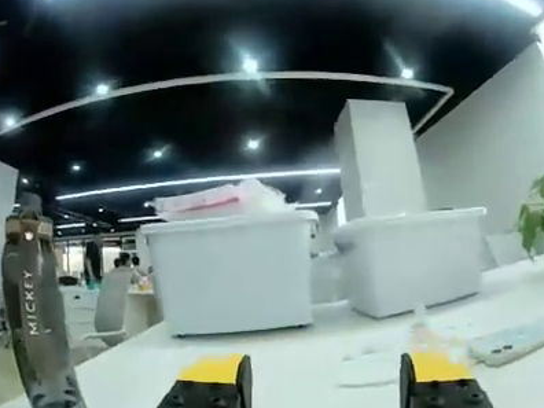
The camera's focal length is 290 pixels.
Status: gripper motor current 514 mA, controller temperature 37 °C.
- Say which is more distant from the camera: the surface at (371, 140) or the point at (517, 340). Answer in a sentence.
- Looking at the surface at (371, 140) and the point at (517, 340), the one further back is the surface at (371, 140).
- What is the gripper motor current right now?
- The gripper motor current is 514 mA.
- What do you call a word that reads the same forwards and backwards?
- A word that reads the same both ways is called a palindrome.
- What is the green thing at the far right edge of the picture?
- Leaves of a plant
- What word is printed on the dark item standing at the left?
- MICKEY
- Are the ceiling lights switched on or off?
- The ceiling lights are switched on.
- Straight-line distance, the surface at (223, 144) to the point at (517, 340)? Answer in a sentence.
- The Euclidean distance from the surface at (223, 144) to the point at (517, 340) measures 4.48 m.
